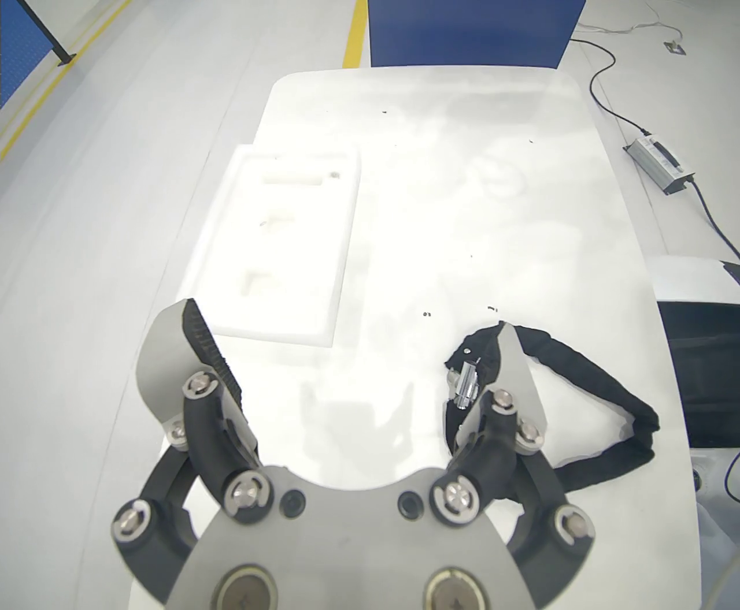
[request] I'm trying to figure out how much farther back the lock located at (607, 393) is than the point at (346, 528). Any idea? (Unit: cm)
[reply] 22.3
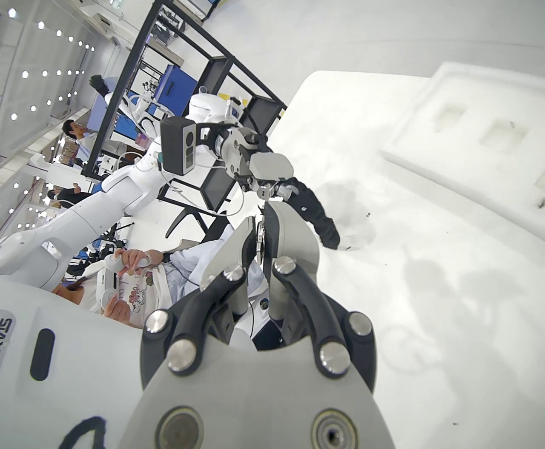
[request] I'm trying to figure out how much farther back the point at (414, 224) is than the point at (305, 265). Any idea? (Unit: cm)
[reply] 26.9
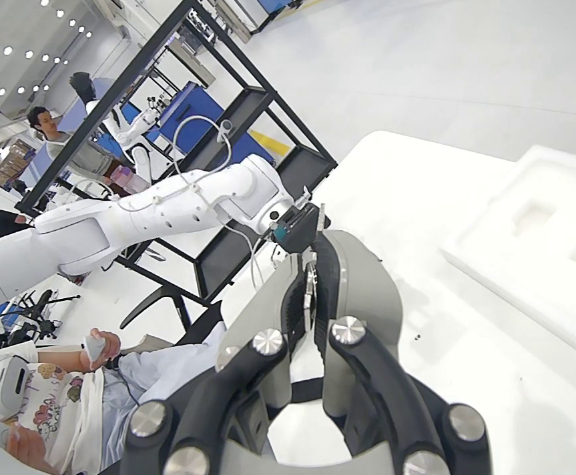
[request] I'm trying to figure out how much farther back the point at (544, 3) is than the point at (142, 207). Any idea? (Unit: cm)
[reply] 94.8
